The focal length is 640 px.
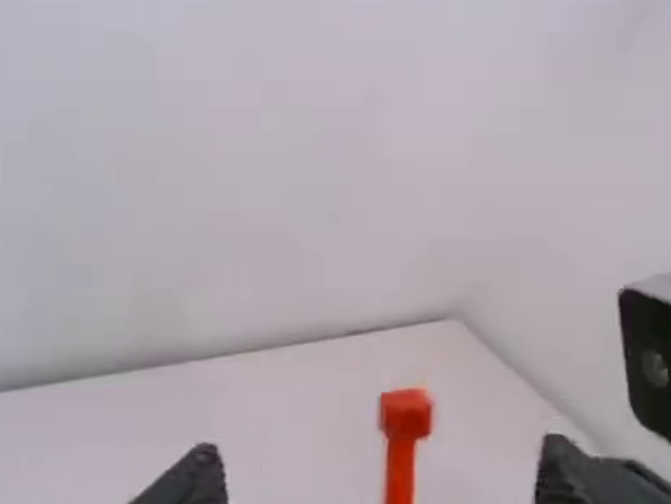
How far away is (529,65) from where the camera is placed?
78.1cm

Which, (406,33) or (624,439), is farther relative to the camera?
(624,439)

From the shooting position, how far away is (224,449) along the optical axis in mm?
574

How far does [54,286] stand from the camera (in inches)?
20.22

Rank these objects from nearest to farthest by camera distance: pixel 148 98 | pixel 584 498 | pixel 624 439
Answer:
pixel 584 498, pixel 148 98, pixel 624 439

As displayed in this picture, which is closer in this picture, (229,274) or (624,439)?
(229,274)

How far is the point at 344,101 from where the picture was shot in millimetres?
610

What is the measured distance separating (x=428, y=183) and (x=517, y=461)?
366 millimetres

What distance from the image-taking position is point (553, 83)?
0.846 meters

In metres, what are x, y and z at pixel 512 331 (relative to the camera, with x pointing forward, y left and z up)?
(1.018, -0.290, -0.130)

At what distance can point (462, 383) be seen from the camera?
888 mm

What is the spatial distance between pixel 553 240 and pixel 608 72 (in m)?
0.267

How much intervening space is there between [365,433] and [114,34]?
467 millimetres

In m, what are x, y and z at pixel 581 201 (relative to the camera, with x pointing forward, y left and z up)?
(0.942, -0.376, 0.077)

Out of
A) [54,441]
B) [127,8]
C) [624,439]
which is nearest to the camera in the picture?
[127,8]

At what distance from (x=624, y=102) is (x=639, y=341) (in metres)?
0.858

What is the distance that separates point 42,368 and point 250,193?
0.765 ft

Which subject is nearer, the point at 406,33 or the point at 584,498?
the point at 584,498

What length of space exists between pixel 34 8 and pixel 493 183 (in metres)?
0.657

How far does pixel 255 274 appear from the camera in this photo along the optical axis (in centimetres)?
66.9

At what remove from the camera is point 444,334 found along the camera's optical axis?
3.281 ft

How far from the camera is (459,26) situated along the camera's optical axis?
655 mm

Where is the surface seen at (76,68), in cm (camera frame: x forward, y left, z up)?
(42.3, 16.9, 12.0)
